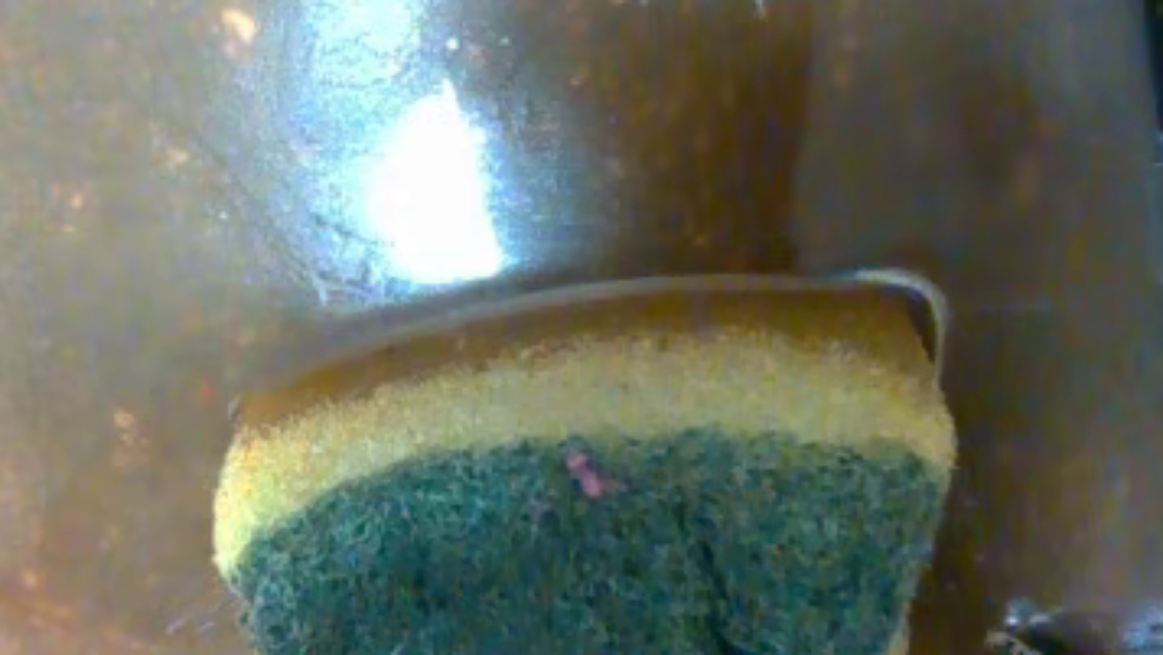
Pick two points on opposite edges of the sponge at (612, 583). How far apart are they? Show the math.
Actual size ≈ 5.1 cm
Edges: (232, 583), (913, 583)
Size in the image = 913 − 232 = 681 px
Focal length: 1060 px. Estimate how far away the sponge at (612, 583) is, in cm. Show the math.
Distance from the camera = focal length × actual size ÷ size in the image = 1060 × 5.1 ÷ 681 = 7.9 cm
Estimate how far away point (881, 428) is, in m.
0.073
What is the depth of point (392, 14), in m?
0.089
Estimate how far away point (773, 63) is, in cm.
8.5
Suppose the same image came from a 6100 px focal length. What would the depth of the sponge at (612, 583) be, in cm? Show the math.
Distance from the camera = focal length × actual size ÷ size in the image = 6100 × 5.1 ÷ 681 = 45.7 cm
